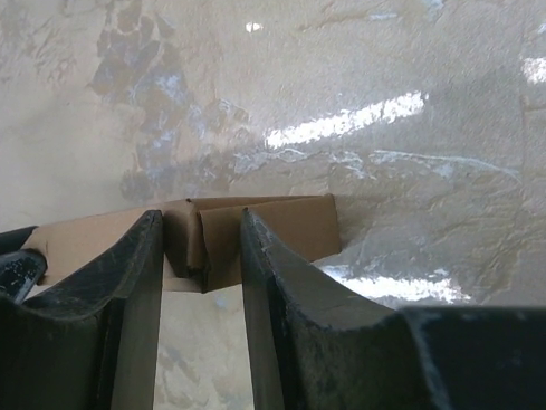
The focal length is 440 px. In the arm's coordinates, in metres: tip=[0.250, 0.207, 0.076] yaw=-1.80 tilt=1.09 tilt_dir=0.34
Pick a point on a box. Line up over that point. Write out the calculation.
Box: at (300, 223)
Where the gripper would land: (203, 221)
Offset right in the picture ≈ 0.008 m
Offset up in the picture ≈ -0.005 m
Picture right, in the arm's axes = (cos(yaw), sin(yaw)) = (cos(-1.80), sin(-1.80)) = (-0.227, -0.974)
Picture up, in the arm's axes = (-sin(yaw), cos(yaw)) = (0.974, -0.227)
Move = offset right × picture right + offset up × picture up = 0.008 × (-0.227, -0.974) + (-0.005) × (0.974, -0.227) = (-0.007, -0.007) m
New position = tip + move = (0.250, 0.207) + (-0.007, -0.007) = (0.243, 0.200) m
Distance to move = √((-0.007)² + (-0.007)²) = 0.010 m
Lined up before moving (within 0.02 m)? 0.010 < 0.02, so yes
